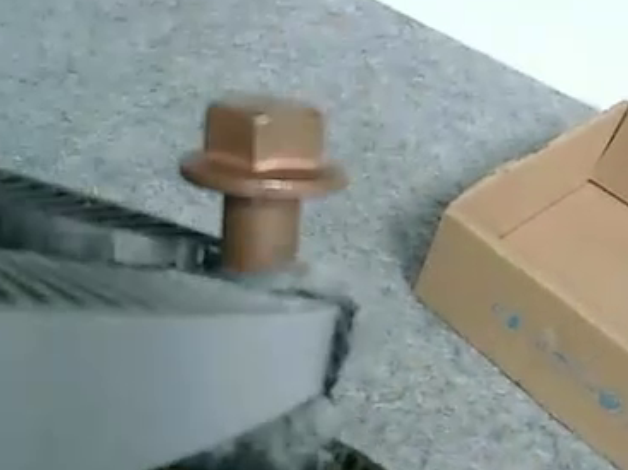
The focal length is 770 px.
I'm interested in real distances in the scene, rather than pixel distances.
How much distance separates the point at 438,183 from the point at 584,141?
0.071 meters

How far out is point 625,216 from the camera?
0.402m

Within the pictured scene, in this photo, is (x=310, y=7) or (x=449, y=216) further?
(x=310, y=7)

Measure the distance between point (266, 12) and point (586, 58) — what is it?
7.74 inches

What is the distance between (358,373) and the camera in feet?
0.964

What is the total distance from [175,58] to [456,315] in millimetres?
229

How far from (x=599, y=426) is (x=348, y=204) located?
0.153m

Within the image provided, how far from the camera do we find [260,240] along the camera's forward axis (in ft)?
0.340

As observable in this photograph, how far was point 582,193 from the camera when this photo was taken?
0.410 m

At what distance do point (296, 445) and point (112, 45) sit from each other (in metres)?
0.377

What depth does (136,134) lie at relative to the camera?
383mm

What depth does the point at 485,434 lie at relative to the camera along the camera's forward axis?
0.929ft

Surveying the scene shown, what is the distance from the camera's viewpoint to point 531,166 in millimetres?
345

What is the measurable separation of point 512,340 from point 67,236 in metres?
0.220

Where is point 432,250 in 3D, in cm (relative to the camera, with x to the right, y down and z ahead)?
(4.7, 0.6, 31.0)

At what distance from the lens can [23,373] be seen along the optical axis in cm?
5.9

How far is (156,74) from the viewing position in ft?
1.398

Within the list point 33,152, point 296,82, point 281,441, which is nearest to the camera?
point 281,441

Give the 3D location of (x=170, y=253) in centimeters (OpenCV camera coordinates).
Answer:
(-2.2, 0.3, 12.0)

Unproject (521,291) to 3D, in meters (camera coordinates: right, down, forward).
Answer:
(0.076, 0.021, 0.285)

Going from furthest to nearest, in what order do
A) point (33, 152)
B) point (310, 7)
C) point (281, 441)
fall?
point (310, 7) > point (33, 152) > point (281, 441)

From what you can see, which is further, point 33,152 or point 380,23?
point 380,23

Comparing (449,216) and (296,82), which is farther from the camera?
(296,82)
